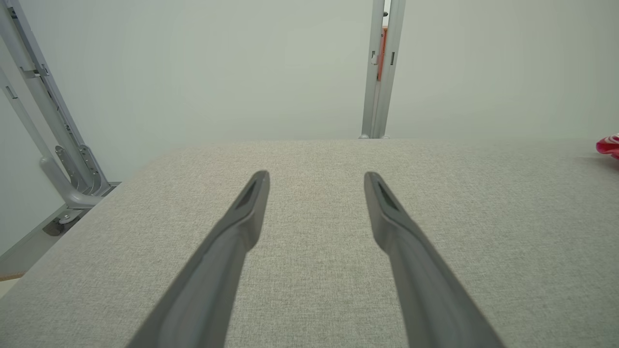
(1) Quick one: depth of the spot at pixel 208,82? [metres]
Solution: 0.717 metres.
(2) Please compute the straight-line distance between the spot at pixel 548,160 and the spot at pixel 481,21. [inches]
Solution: 17.7 inches.
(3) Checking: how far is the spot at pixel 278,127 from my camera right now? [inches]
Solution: 31.2 inches.
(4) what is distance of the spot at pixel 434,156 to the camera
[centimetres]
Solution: 40.2 centimetres.
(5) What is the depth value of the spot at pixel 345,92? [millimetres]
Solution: 735 millimetres.
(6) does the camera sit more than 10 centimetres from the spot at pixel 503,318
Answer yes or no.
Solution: Yes.
